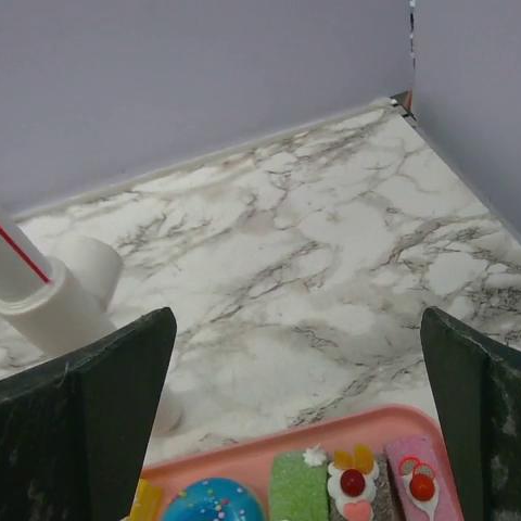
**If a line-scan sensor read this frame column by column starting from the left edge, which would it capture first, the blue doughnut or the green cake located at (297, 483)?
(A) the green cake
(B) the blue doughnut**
B

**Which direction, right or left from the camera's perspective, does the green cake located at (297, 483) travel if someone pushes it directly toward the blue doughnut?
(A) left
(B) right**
A

